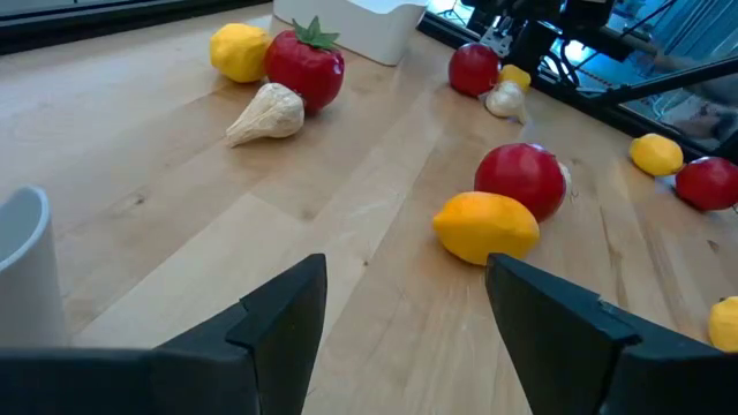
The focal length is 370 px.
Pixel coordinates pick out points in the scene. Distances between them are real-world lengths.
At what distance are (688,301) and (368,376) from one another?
314 mm

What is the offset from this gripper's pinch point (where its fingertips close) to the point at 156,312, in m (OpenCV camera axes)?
(-0.112, 0.029, 0.066)

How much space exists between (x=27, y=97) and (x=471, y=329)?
0.325 metres

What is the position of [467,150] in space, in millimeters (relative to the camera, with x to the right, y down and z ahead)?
(101, -64, 393)

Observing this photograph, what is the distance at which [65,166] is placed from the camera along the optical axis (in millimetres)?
217

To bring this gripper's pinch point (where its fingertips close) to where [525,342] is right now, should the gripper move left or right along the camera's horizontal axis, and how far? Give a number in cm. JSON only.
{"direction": "right", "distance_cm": 2.5}

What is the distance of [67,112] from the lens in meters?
0.247

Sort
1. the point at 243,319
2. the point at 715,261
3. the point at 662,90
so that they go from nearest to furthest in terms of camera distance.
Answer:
the point at 243,319, the point at 715,261, the point at 662,90

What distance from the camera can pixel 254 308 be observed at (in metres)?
0.072

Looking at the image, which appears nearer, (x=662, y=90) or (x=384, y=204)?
(x=384, y=204)

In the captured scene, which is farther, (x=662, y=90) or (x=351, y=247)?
(x=662, y=90)

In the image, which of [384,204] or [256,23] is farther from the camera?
[256,23]

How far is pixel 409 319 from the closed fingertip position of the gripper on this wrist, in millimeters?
119

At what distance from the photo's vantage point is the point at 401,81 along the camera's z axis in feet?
1.540

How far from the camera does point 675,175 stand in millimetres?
541

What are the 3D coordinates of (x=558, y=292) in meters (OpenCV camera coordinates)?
(0.039, 0.017, 0.078)

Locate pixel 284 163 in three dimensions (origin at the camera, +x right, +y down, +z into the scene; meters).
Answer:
(-0.066, -0.036, 0.282)

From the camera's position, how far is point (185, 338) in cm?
6.2

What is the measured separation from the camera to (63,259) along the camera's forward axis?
179 mm

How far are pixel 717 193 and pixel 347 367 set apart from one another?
1.746 ft

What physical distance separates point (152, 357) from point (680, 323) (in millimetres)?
387

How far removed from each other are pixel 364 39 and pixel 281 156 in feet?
0.857

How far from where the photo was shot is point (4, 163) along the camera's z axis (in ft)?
0.675

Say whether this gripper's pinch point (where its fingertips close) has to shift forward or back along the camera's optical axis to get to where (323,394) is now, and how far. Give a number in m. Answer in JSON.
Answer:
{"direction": "forward", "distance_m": 0.065}

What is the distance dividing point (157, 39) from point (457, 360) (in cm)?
37.8

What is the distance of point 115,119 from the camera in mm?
258

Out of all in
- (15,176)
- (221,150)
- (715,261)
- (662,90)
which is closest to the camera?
(15,176)
